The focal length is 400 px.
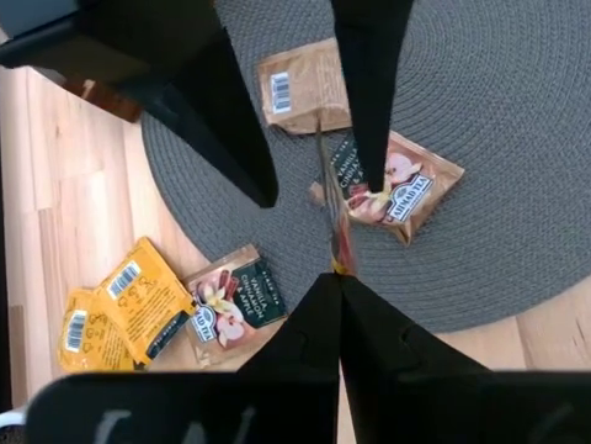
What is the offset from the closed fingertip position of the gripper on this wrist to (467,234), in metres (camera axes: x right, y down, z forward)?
(0.091, -0.012, 0.128)

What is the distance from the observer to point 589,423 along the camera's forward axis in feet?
0.118

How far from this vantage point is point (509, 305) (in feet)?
0.742

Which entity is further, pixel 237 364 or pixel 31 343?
pixel 31 343

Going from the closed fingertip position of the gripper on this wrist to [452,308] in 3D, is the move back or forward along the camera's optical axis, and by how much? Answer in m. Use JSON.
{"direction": "forward", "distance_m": 0.126}

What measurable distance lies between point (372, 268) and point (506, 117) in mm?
122

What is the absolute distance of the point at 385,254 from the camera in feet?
0.820

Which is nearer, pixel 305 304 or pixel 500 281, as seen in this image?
pixel 305 304

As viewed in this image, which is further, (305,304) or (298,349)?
(305,304)

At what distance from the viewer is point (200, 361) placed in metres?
0.280

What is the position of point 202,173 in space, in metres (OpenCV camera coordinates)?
(-0.068, -0.036, 0.295)

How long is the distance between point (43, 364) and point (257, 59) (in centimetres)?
29.4

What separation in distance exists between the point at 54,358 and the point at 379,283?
0.871 feet

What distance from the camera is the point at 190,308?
10.92 inches

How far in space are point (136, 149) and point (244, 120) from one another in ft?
0.734

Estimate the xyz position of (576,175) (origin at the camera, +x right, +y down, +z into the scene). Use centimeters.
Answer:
(16.1, -2.6, 22.3)

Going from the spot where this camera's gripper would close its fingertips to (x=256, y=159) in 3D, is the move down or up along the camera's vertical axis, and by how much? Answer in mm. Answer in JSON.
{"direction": "up", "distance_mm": 39}

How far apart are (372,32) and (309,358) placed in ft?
0.216

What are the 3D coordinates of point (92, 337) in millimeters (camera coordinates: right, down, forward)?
(-152, 87, 300)

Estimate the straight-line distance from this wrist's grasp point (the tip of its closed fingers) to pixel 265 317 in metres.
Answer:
0.167

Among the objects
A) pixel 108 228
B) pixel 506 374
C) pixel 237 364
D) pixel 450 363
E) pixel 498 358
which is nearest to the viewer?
pixel 506 374

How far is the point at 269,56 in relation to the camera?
28.9 centimetres

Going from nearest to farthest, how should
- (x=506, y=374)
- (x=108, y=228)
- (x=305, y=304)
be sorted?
(x=506, y=374) → (x=305, y=304) → (x=108, y=228)

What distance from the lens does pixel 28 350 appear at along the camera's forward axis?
1.075ft

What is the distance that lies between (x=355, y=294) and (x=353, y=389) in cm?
2.0

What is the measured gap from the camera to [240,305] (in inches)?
10.70

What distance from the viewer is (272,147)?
28.1cm
